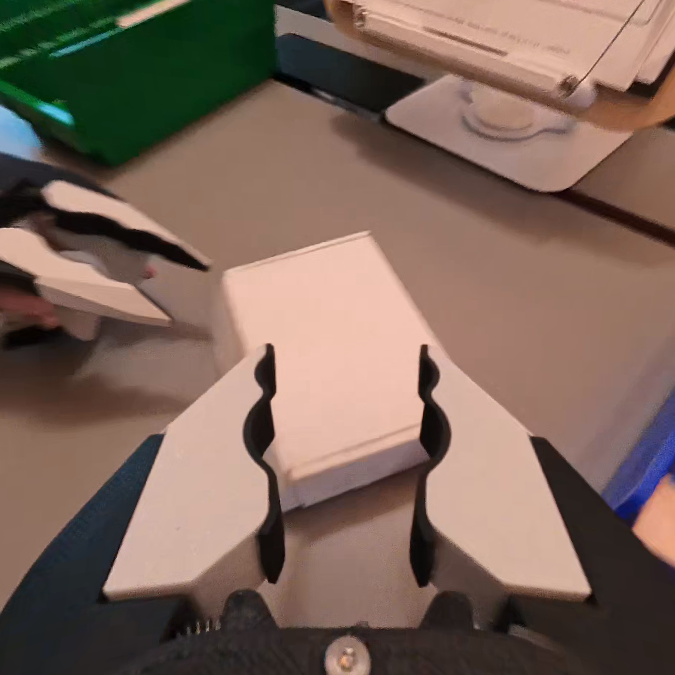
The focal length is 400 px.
For this image, determine the depth of the spot at pixel (453, 525). Answer in millimeters. Leave out the unit.
67
distance the green bin @ (118, 55) and the spot at pixel (453, 525)
Answer in millimeters. Leave out the unit.
502
Roughly how far is the document stand @ (516, 133) from the spot at pixel (180, 342) in the actual scene (millimeters)? Leave out the unit.
397
